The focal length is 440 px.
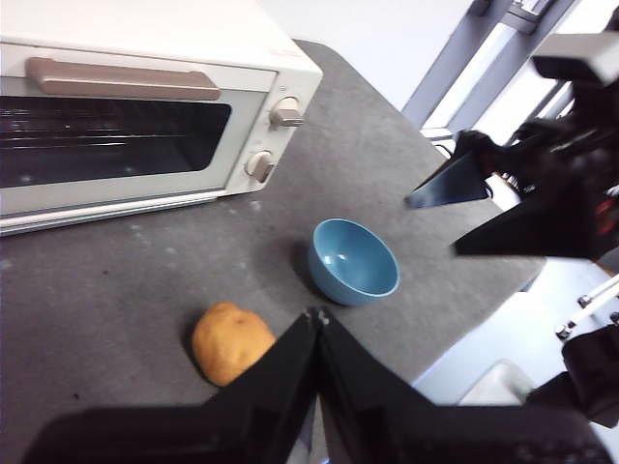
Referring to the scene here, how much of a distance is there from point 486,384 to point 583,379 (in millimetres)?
132

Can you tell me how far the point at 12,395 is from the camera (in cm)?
31.6

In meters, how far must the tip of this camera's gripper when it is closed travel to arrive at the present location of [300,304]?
0.388

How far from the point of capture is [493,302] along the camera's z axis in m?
0.704

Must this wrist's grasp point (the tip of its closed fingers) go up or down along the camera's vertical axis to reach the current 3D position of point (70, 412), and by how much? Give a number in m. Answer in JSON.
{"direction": "down", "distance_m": 0.104}

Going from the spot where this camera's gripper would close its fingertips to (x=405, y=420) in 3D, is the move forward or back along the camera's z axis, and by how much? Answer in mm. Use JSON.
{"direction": "back", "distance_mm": 69}

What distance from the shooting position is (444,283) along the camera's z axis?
673 mm

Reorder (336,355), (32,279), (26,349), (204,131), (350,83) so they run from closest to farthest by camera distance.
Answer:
(336,355)
(26,349)
(32,279)
(204,131)
(350,83)

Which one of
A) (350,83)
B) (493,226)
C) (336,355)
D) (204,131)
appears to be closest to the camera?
(336,355)

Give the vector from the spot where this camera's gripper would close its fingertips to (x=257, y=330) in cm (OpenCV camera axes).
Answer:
(-5.5, 5.9, 27.6)

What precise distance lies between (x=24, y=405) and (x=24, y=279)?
0.111 meters

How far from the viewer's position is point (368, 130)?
91.4 cm

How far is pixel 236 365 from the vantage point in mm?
374

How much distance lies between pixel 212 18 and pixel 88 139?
0.162 metres

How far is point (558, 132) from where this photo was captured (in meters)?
0.291

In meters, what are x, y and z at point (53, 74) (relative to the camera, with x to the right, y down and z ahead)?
(-0.167, -0.100, 0.280)

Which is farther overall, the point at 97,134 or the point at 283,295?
the point at 283,295

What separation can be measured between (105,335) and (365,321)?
0.945ft

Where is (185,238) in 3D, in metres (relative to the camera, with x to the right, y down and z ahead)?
(-0.147, 0.006, 0.491)

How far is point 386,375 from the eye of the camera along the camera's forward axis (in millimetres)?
89

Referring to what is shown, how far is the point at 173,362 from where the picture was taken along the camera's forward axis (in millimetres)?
389

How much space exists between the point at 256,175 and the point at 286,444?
1.488 feet

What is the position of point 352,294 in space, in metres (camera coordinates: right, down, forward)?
(0.040, 0.069, 0.487)

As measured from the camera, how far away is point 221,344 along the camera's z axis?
1.241ft

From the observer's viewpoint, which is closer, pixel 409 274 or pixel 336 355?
pixel 336 355

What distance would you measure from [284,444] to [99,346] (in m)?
0.344

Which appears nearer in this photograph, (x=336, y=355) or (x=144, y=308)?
(x=336, y=355)
